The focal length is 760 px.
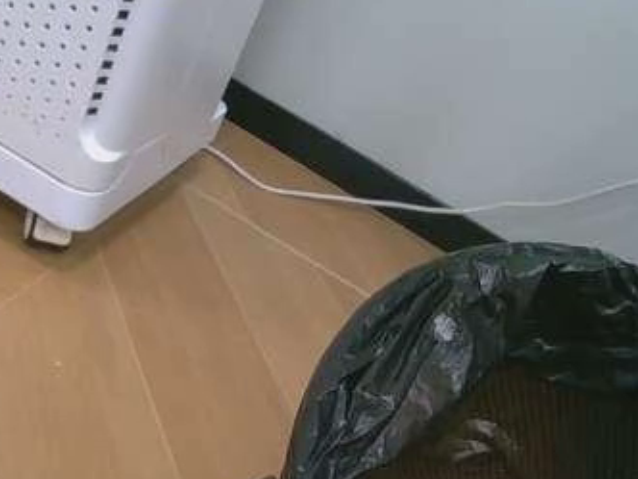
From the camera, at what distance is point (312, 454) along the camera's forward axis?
0.642 ft

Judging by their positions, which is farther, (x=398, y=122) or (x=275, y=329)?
(x=398, y=122)

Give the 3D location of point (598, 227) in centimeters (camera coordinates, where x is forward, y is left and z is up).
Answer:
(106.5, -37.5, 1.3)

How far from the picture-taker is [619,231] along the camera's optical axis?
105.8 cm

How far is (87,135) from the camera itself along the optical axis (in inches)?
24.56

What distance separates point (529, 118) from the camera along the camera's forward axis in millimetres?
1040

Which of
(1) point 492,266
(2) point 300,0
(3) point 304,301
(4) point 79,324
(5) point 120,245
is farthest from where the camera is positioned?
(2) point 300,0

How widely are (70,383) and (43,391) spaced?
0.082 ft

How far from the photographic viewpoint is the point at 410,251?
1081 mm

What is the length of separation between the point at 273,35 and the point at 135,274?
1.578ft

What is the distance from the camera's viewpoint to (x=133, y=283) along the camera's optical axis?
741mm

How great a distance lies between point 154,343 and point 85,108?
217 millimetres

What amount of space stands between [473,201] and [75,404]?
26.91 inches

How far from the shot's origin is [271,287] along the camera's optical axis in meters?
0.85

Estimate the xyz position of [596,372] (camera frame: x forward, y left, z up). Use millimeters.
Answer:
(267, -96, -46)

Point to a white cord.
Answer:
[441,210]

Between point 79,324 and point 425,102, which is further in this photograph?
point 425,102

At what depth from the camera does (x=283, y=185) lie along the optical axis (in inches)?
41.76
